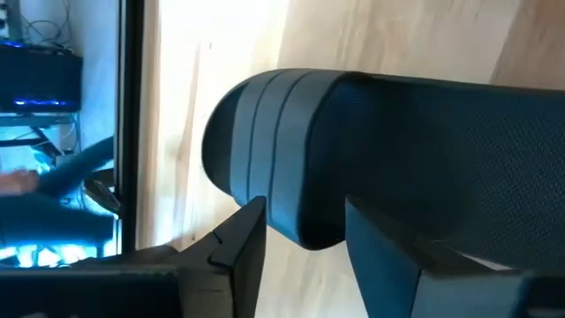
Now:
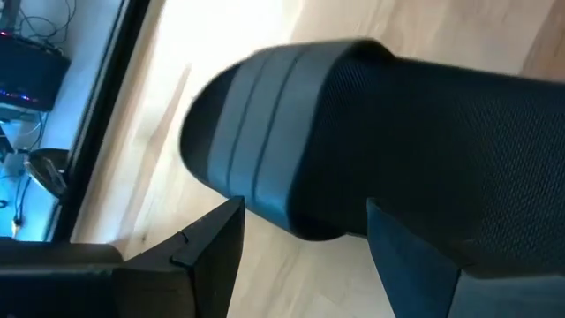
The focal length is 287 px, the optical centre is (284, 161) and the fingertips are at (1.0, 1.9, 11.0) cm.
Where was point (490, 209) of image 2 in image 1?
[478, 210]
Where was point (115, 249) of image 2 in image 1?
[173, 248]
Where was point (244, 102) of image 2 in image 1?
[249, 126]
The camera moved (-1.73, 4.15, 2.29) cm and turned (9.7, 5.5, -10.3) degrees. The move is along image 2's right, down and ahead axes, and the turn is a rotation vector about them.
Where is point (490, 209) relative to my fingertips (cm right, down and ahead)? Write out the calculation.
In image 1: (478, 210)
Lens distortion: small
Without the rotation = (478, 210) rotated by (-9.7, -5.5, 10.3) degrees = (433, 289)
Shift in y = 289 - 209 = 80 px
Pixels from centre = 289 - 161 = 128 px
Depth = (focal length · move down - pixels from centre · move ahead) / shift = (287 · 4.15 - 128 · 2.29) / 80 = (1191.05 - 293.12) / 80 = 897.93 / 80 = 11.2 cm
Right of the camera = (x - centre x) · depth / focal length = (490 - 284) · 11.2 / 287 = 8.0 cm
Down from the camera = (y - centre y) · depth / focal length = (209 - 161) · 11.2 / 287 = 1.9 cm
From the fingertips = (right, down, depth) - fingertips = (8.0, 1.9, 11.2) - (1.0, 1.9, 11.0) = (7.0, 0.0, 0.2) cm
Would closing now pinch that exact spot? no
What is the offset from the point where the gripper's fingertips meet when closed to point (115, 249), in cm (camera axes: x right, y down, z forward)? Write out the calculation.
In image 1: (173, 248)
Lens distortion: small
Without the rotation = (173, 248) rotated by (-9.7, -5.5, 10.3) degrees = (111, 283)
Shift in y = 283 - 249 = 34 px
Pixels from centre = 283 - 161 = 122 px
Depth = (focal length · move down - pixels from centre · move ahead) / shift = (287 · 4.15 - 122 · 2.29) / 34 = (1191.05 - 279.38) / 34 = 911.67 / 34 = 26.8 cm
Right of the camera ≈ -16.0 cm
Down from the camera ≈ 8.3 cm
From the fingertips = (right, down, depth) - fingertips = (-16.0, 8.3, 26.8) - (1.0, 1.9, 11.0) = (-17.0, 6.4, 15.8) cm
Would closing now pinch that exact spot? no
